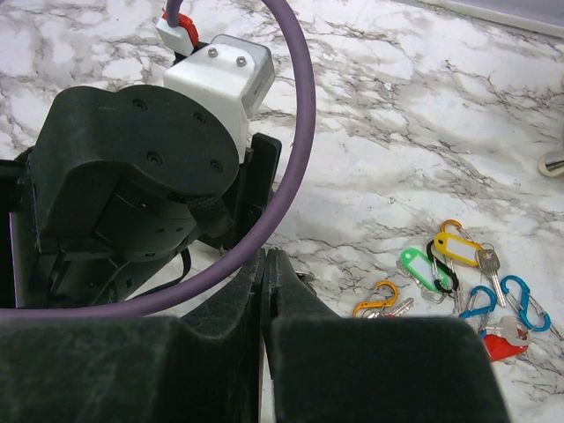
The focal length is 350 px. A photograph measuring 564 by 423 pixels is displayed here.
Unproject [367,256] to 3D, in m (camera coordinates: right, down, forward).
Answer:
(0.081, 0.042, 0.335)

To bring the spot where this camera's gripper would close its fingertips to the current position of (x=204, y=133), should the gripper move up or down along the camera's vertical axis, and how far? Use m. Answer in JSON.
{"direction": "up", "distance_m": 0.053}

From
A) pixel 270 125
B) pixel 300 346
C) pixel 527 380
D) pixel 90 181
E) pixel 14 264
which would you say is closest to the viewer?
pixel 300 346

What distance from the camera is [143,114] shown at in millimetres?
132

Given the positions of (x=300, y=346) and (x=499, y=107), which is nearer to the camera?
(x=300, y=346)

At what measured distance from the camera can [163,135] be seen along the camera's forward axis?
0.13 m

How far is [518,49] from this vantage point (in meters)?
0.42

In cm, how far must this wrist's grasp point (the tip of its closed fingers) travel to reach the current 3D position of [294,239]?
19.9

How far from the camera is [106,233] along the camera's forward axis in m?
0.14

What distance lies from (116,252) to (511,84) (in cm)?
45.7

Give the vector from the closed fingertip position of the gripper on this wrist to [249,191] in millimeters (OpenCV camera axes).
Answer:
(-18, -34, 106)

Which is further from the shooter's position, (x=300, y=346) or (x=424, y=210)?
(x=424, y=210)

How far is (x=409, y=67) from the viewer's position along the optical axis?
423 millimetres

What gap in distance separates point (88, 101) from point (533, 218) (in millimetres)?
386

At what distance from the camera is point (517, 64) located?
1.358 ft

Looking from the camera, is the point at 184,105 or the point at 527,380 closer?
the point at 184,105

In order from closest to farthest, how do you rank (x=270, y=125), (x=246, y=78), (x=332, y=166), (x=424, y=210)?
1. (x=246, y=78)
2. (x=424, y=210)
3. (x=332, y=166)
4. (x=270, y=125)

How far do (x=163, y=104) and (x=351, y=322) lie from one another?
0.13 metres

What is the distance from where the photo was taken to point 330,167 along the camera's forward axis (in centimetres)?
37.6

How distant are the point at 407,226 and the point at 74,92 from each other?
0.994ft

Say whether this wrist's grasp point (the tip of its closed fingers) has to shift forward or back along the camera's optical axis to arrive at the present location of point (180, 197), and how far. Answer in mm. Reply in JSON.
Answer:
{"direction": "back", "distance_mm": 19}

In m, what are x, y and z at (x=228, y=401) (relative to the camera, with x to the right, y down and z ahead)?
(-0.009, 0.031, 0.057)

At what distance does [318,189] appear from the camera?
14.43 inches

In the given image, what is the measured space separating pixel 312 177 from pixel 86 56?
0.36m

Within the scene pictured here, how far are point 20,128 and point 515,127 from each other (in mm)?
587

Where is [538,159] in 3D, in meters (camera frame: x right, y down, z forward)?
(0.270, -0.057, 0.363)

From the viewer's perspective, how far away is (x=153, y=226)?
141 mm
